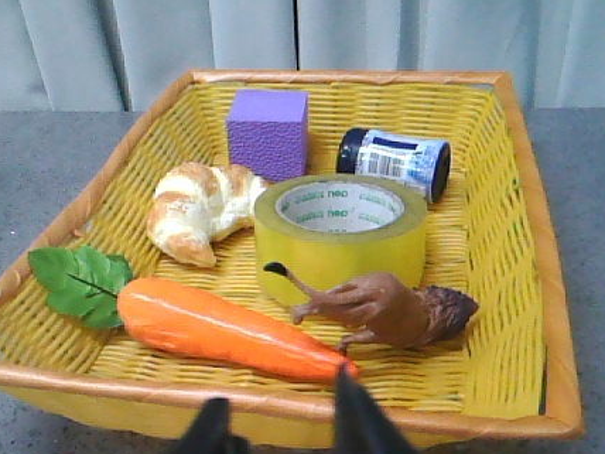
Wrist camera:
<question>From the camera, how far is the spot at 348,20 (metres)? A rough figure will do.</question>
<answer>about 0.70 metres</answer>
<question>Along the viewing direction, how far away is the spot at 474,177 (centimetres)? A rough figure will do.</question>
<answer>about 55 centimetres</answer>
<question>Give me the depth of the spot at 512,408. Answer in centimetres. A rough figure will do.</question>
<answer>about 31 centimetres</answer>
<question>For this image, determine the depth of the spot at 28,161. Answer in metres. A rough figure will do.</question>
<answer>about 0.66 metres</answer>
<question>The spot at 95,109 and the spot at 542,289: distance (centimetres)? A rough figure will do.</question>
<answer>about 57 centimetres</answer>
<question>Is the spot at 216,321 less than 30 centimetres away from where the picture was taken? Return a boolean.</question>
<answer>false</answer>
